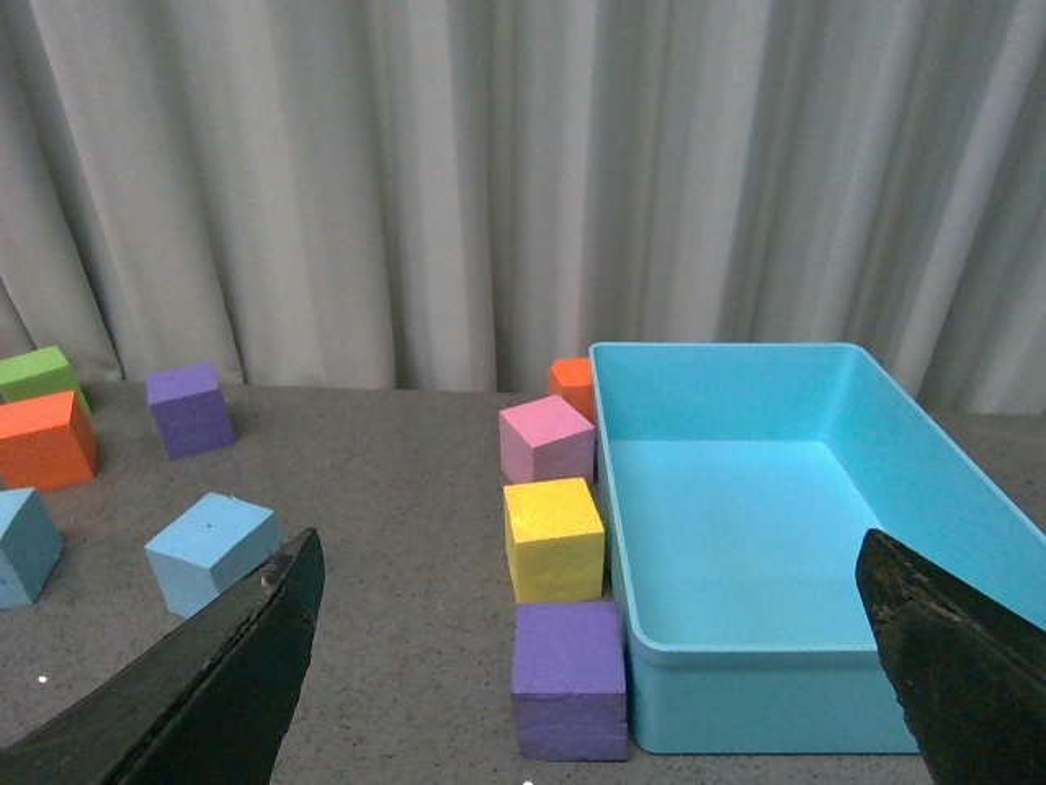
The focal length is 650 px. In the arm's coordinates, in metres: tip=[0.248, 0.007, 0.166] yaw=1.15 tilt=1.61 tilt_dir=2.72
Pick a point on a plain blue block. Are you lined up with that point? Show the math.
Plain blue block: at (223, 535)
Where the gripper would land if it went straight down: below the picture
Gap right in the picture ≈ -0.212 m
Gap up in the picture ≈ 0.254 m
Picture right, in the arm's axes = (cos(yaw), sin(yaw)) = (cos(1.15), sin(1.15)) = (0.408, 0.913)
Picture up, in the arm's axes = (-sin(yaw), cos(yaw)) = (-0.913, 0.408)
Move = gap right * picture right + gap up * picture up = -0.212 * (0.408, 0.913) + 0.254 * (-0.913, 0.408) = (-0.318, -0.090) m
Target = tip + move = (0.248, 0.007) + (-0.318, -0.090) = (-0.070, -0.083) m
Distance to move = sqrt((-0.318)^2 + (-0.090)^2) = 0.330 m
Lined up (within 0.02 m)? 0.330 >= 0.02, so no
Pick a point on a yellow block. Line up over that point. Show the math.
Yellow block: at (553, 527)
Where the gripper would land if it went straight down: below the picture
Gap right in the picture ≈ 0.004 m
Gap up in the picture ≈ 0.263 m
Picture right, in the arm's axes = (cos(yaw), sin(yaw)) = (cos(1.15), sin(1.15)) = (0.408, 0.913)
Picture up, in the arm's axes = (-sin(yaw), cos(yaw)) = (-0.913, 0.408)
Move = gap right * picture right + gap up * picture up = 0.004 * (0.408, 0.913) + 0.263 * (-0.913, 0.408) = (-0.238, 0.111) m
Target = tip + move = (0.248, 0.007) + (-0.238, 0.111) = (0.010, 0.118) m
Distance to move = sqrt((-0.238)^2 + 0.111^2) = 0.263 m
Lined up before the move (within 0.02 m)? 0.263 >= 0.02, so no
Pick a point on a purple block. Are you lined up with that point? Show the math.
Purple block: at (567, 661)
Where the gripper would land if it went straight down: below the picture
Gap right in the picture ≈ 0.009 m
Gap up in the picture ≈ 0.162 m
Picture right, in the arm's axes = (cos(yaw), sin(yaw)) = (cos(1.15), sin(1.15)) = (0.408, 0.913)
Picture up, in the arm's axes = (-sin(yaw), cos(yaw)) = (-0.913, 0.408)
Move = gap right * picture right + gap up * picture up = 0.009 * (0.408, 0.913) + 0.162 * (-0.913, 0.408) = (-0.144, 0.074) m
Target = tip + move = (0.248, 0.007) + (-0.144, 0.074) = (0.104, 0.081) m
Distance to move = sqrt((-0.144)^2 + 0.074^2) = 0.162 m
Lined up (within 0.02 m)? 0.162 >= 0.02, so no
